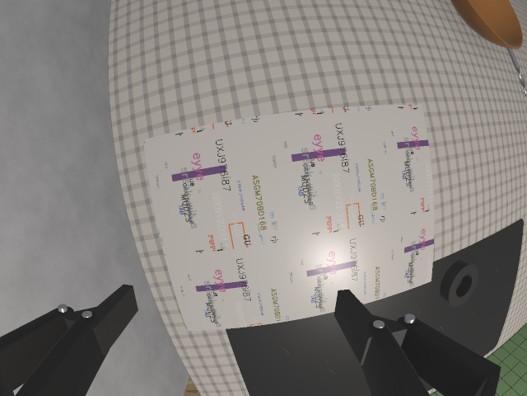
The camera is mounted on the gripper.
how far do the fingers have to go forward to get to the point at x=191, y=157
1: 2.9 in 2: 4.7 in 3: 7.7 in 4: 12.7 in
2
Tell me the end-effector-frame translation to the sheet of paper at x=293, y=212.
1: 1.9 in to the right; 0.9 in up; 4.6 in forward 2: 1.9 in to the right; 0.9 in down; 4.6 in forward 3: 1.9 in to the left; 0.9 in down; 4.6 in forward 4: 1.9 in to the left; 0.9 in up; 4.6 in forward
1
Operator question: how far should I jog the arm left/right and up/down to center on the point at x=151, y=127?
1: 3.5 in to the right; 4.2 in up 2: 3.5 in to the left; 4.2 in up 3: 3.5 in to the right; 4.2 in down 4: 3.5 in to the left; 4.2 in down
2
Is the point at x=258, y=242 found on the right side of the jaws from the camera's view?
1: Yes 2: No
1
